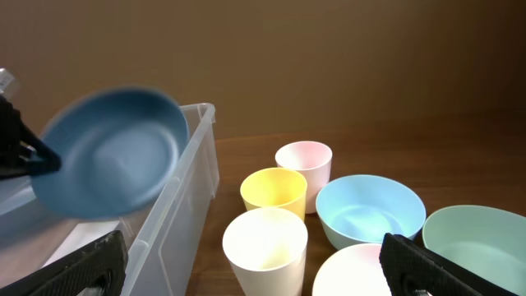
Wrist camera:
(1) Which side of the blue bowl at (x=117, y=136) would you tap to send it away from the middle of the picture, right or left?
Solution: Right
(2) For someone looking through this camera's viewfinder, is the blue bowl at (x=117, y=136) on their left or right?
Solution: Left
